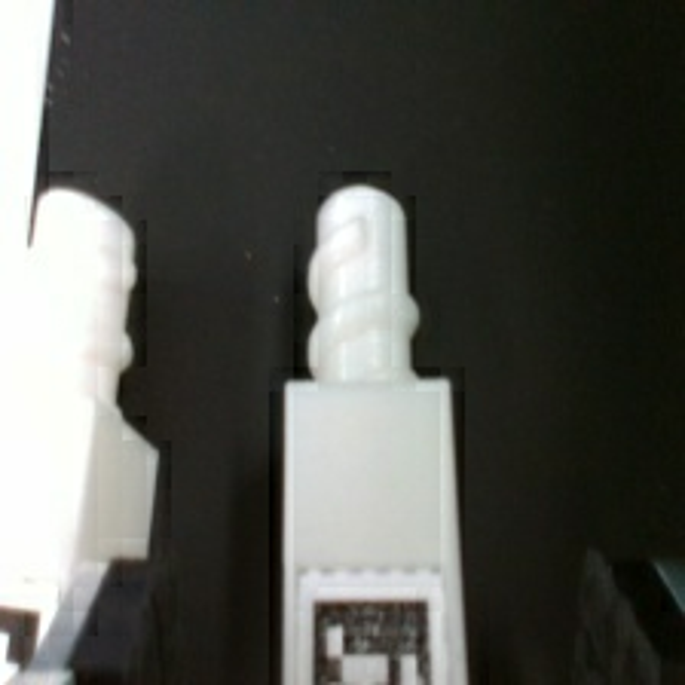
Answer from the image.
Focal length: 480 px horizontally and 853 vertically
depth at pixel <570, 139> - 5.2 inches
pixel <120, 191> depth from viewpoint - 5.2 inches
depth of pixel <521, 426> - 4.7 inches
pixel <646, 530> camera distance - 4.5 inches
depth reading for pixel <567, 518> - 4.5 inches
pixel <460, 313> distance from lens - 4.9 inches
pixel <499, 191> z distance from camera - 5.1 inches
